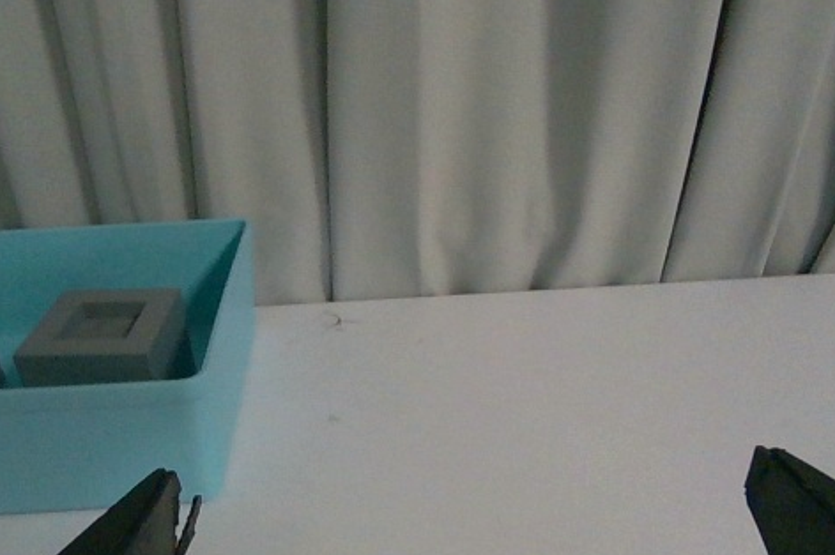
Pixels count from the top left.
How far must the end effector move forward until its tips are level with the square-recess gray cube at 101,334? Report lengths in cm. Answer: 34
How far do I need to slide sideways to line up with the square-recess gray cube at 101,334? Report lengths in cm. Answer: 20 to the left
